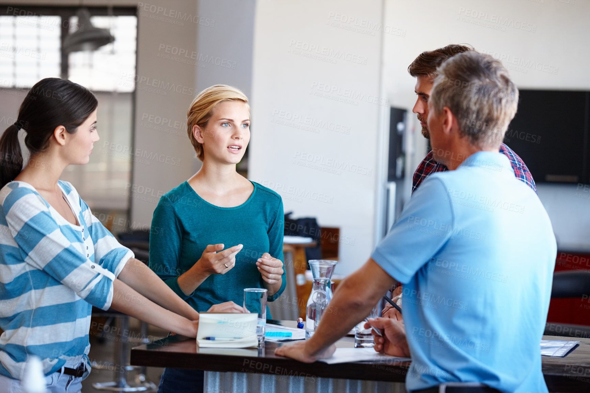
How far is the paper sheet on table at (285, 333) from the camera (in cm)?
446.8
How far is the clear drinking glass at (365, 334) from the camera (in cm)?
440.6
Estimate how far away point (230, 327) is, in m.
4.301
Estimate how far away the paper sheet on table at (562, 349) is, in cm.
444.5
